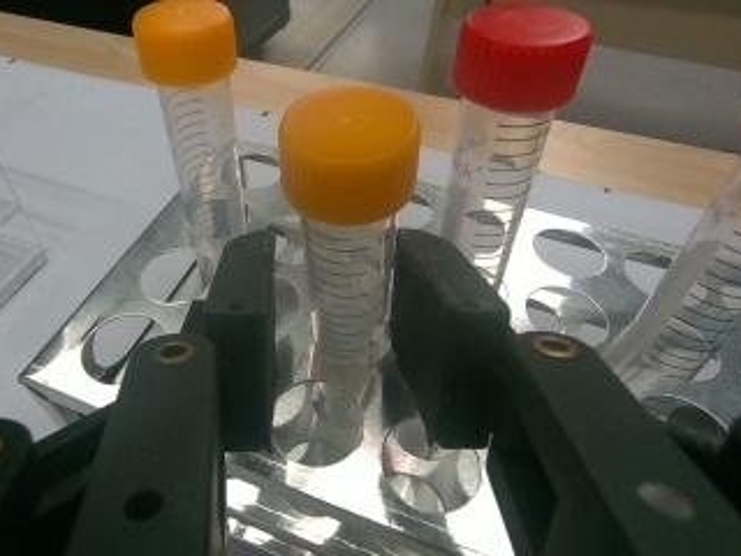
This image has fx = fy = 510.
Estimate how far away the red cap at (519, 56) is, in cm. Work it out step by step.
Real size ≈ 2.0 cm
Opposite edges: (457, 46), (583, 67)
Size in pixels = √((583 − 457)² + (67 − 46)²) = 128 px
Depth = focal length × real size ÷ size in pixels = 510 × 2.0 ÷ 128 = 8.0 cm
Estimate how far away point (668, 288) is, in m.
0.105
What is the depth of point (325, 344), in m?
0.107
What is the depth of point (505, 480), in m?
0.069
